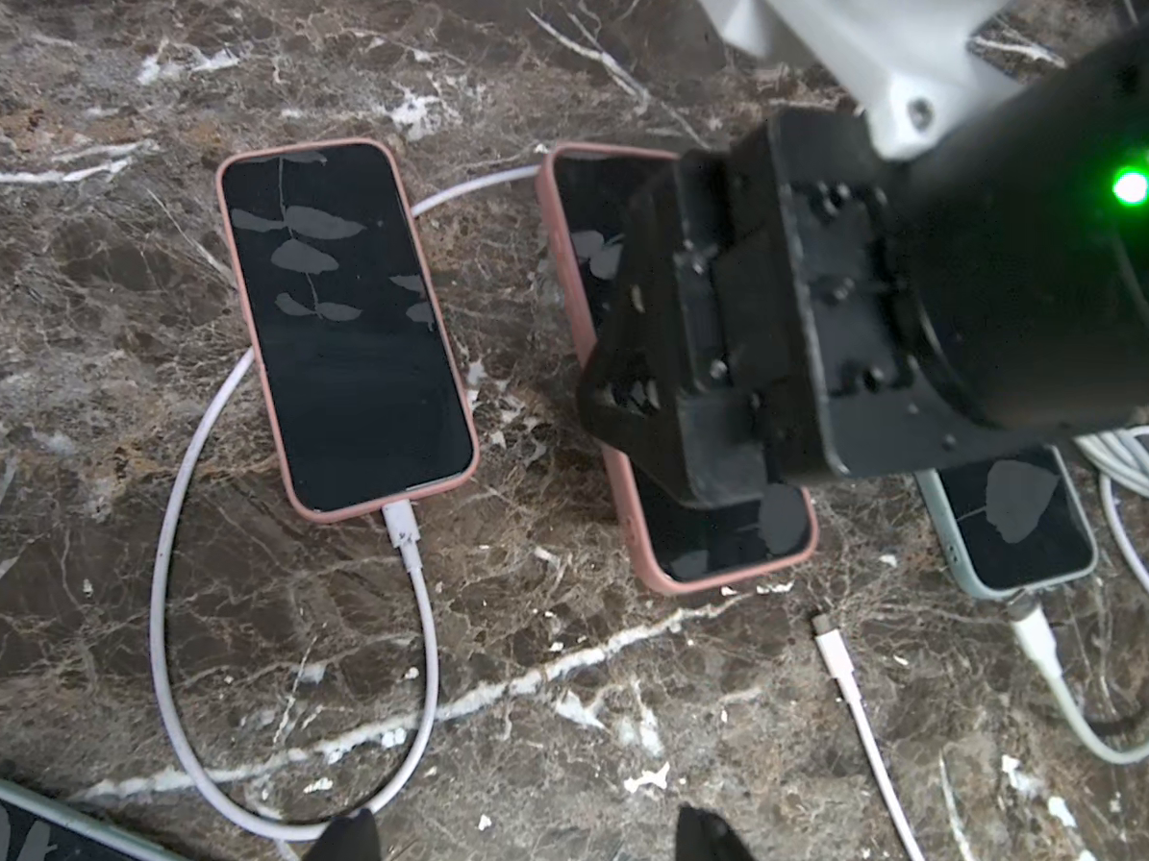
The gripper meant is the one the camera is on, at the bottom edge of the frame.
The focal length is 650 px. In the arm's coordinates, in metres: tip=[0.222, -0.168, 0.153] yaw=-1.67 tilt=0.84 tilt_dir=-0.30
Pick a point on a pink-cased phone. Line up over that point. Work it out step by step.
Pink-cased phone: at (634, 529)
Going straight down, the gripper lands at: (440, 776)
Error right in the picture ≈ 0.064 m
Error up in the picture ≈ 0.077 m
Picture right, in the arm's axes = (cos(yaw), sin(yaw)) = (cos(-1.67), sin(-1.67)) = (-0.099, -0.995)
Picture up, in the arm's axes = (-sin(yaw), cos(yaw)) = (0.995, -0.099)
Move = error right * picture right + error up * picture up = 0.064 * (-0.099, -0.995) + 0.077 * (0.995, -0.099) = (0.070, -0.071) m
New position = tip + move = (0.222, -0.168) + (0.070, -0.071) = (0.292, -0.239) m
Distance to move = sqrt(0.070^2 + (-0.071)^2) = 0.100 m
Lined up before the move (within 0.02 m)? 0.100 >= 0.02, so no
